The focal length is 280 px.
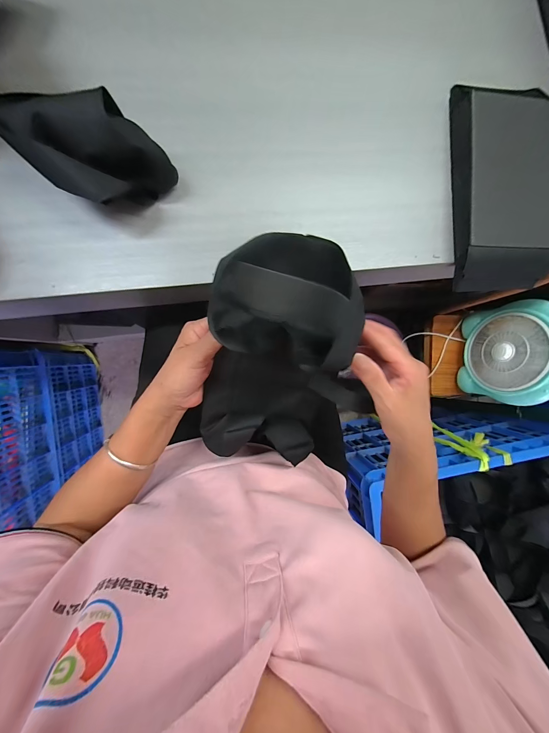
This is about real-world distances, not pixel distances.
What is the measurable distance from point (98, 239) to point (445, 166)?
0.523 meters

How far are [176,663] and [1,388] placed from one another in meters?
0.752

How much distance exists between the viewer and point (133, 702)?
0.460 ft

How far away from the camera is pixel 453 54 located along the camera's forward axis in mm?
418

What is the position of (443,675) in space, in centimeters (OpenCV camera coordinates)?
(10.3, 18.8, 17.0)

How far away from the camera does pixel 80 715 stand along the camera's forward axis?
0.440 ft

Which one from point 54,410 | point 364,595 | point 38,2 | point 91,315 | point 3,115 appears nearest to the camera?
point 364,595

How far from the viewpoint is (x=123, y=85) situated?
37.4cm

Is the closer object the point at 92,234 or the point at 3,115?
the point at 3,115

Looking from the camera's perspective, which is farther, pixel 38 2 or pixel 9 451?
pixel 9 451

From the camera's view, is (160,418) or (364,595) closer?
(364,595)

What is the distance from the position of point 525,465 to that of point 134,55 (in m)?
1.105

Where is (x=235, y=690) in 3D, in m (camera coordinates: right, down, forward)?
(-0.019, 0.155, 0.134)

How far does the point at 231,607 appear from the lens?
7.38 inches

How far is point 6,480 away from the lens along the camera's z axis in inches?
24.80

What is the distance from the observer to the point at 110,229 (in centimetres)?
38.2

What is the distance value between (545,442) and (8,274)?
1.093 metres

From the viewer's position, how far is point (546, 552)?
0.641 meters

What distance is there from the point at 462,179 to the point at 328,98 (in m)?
0.235

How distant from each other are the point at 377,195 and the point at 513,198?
0.241 metres

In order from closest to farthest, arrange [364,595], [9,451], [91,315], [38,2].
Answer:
1. [364,595]
2. [38,2]
3. [9,451]
4. [91,315]

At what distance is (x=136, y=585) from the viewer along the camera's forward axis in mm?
188

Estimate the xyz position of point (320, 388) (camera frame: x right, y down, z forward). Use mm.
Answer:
(55, 26, 333)
